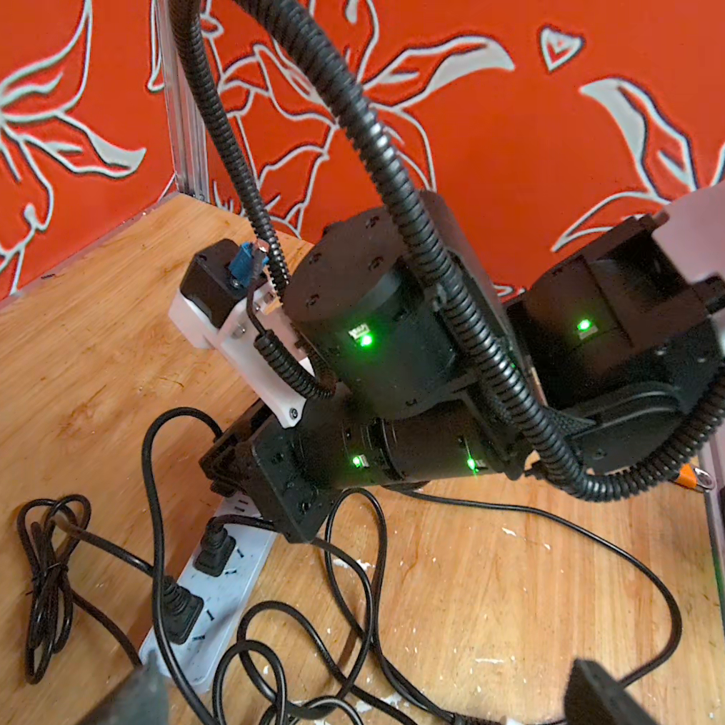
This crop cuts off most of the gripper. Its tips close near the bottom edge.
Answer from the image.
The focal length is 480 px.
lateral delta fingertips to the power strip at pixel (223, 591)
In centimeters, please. Relative to the jaws, the side-to-side position of the power strip at pixel (223, 591) is 9.1cm left.
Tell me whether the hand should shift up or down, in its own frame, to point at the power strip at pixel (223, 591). To aim directly at the power strip at pixel (223, 591), the end effector must shift, in its own frame, down.
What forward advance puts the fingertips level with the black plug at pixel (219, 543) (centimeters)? Along the gripper's pointing direction, the black plug at pixel (219, 543) lies ahead of the fingertips by 17.9cm.
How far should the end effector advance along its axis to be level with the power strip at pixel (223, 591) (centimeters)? In the pointing direction, the distance still to close between the jaws and the power strip at pixel (223, 591) is 17.0cm.
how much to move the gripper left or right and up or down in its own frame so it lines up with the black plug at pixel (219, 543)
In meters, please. To line the gripper up with the black plug at pixel (219, 543) in its own frame, it should move 0.093m left and 0.121m down.
